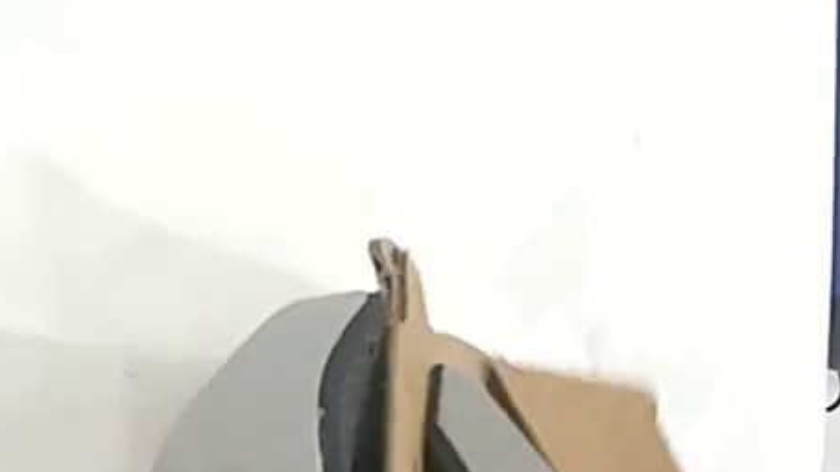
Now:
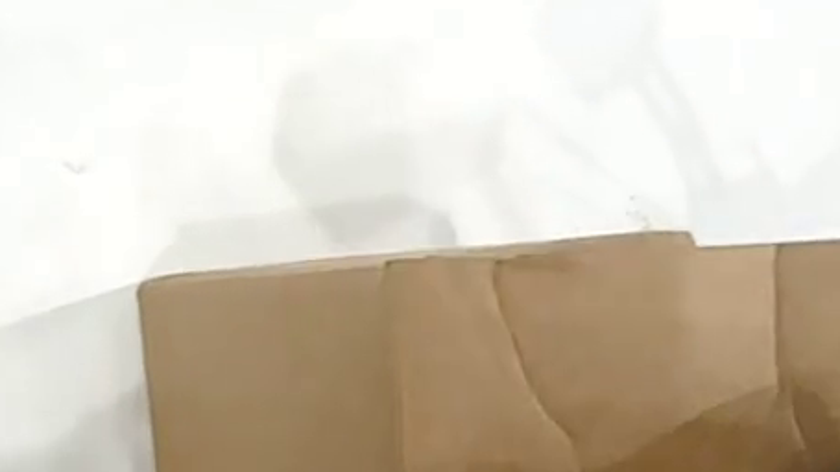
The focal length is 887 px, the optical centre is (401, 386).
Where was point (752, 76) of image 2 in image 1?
[636, 255]
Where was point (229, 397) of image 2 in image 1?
out of view
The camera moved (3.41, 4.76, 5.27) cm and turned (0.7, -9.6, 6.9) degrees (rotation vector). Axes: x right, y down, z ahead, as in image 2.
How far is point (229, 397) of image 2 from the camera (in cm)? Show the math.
Match in image 1: out of view, so can't triangulate
Depth by eye ≈ 14.9 cm
